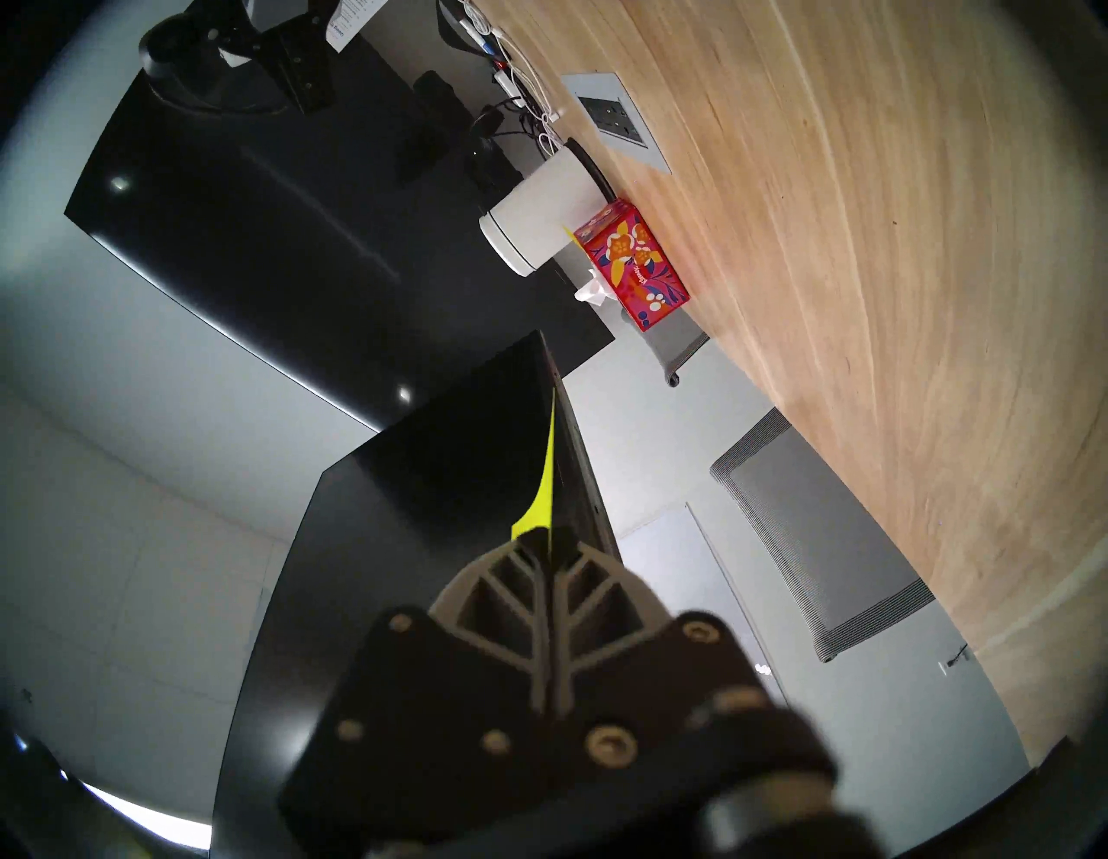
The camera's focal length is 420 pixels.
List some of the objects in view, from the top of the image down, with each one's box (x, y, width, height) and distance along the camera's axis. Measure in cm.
1. white cable: [490, 27, 72, 130], 102.6 cm
2. black monitor: [66, 38, 546, 391], 119.1 cm
3. metal power outlet: [561, 73, 109, 100], 45.7 cm
4. white cylindrical container: [480, 145, 127, 131], 85.7 cm
5. red tissue box: [574, 199, 115, 132], 76.5 cm
6. gray mesh chair: [622, 308, 88, 79], 109.7 cm
7. black monitor: [211, 332, 408, 525], 37.4 cm
8. gray mesh chair: [710, 409, 224, 253], 65.0 cm

